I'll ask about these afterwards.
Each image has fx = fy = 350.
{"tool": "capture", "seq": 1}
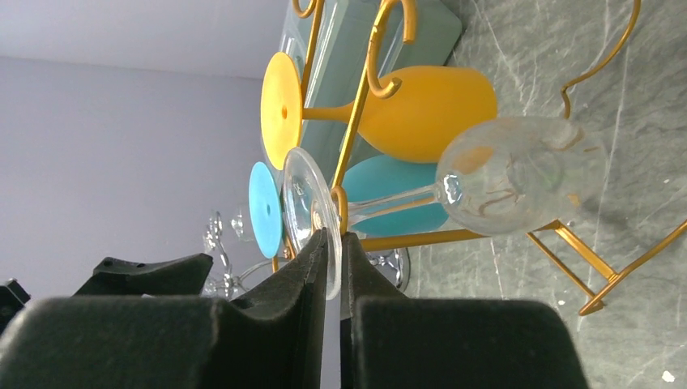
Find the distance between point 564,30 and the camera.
approximately 39.6 centimeters
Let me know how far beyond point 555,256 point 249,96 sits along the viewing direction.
approximately 53.2 centimeters
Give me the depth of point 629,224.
approximately 34.6 centimeters
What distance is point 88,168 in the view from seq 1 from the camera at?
approximately 75.4 centimeters
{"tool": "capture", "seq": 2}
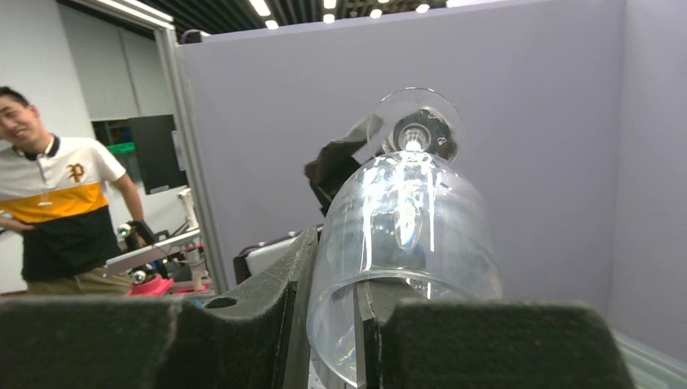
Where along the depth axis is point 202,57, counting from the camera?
approximately 82.0 centimeters
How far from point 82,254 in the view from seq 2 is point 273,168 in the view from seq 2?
approximately 131.0 centimeters
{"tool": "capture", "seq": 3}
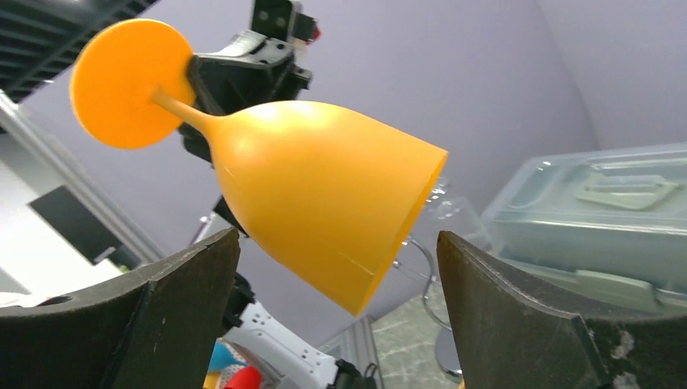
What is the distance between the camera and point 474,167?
approximately 84.0 centimeters
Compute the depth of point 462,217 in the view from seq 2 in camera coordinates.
approximately 13.3 centimeters
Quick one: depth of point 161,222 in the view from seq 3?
approximately 81.6 centimeters
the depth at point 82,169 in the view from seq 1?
approximately 74.9 centimeters
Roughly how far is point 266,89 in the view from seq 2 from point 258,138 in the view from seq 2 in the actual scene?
approximately 11.7 centimeters
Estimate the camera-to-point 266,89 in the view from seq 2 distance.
approximately 83.3 centimeters
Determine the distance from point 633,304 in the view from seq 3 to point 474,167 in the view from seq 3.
approximately 43.6 centimeters
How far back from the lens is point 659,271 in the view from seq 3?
approximately 43.1 centimeters
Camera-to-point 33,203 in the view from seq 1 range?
approximately 70.2 centimeters
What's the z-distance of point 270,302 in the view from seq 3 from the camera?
approximately 89.1 centimeters
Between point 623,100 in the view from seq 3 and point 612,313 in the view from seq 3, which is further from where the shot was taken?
point 623,100 in the view from seq 3
